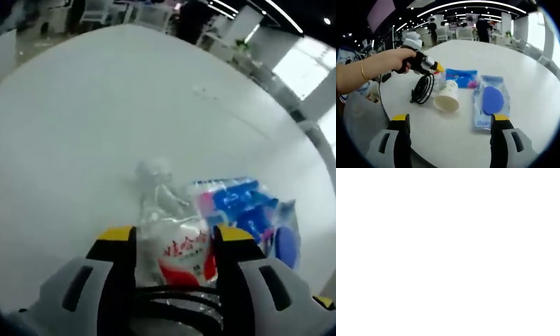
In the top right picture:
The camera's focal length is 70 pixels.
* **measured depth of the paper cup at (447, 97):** 172 mm.
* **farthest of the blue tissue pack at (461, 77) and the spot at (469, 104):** The blue tissue pack at (461, 77).
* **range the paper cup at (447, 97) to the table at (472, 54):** 451 mm.
